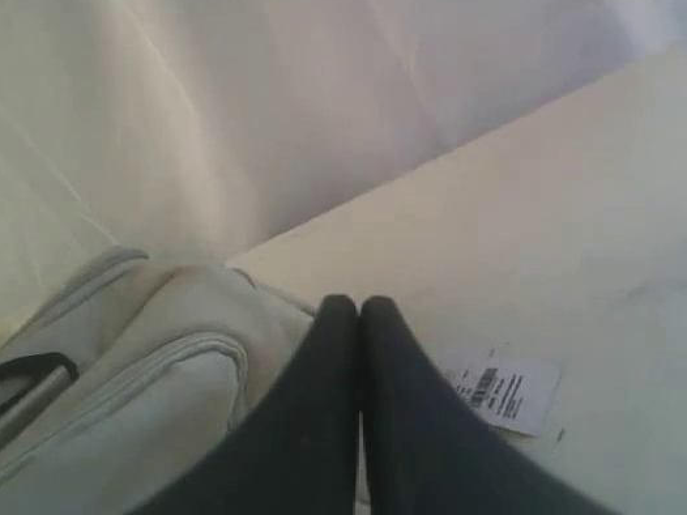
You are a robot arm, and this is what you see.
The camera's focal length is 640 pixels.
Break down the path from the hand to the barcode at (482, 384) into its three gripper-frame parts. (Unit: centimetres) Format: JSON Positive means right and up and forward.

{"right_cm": 8.3, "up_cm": -19.2, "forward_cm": 23.2}

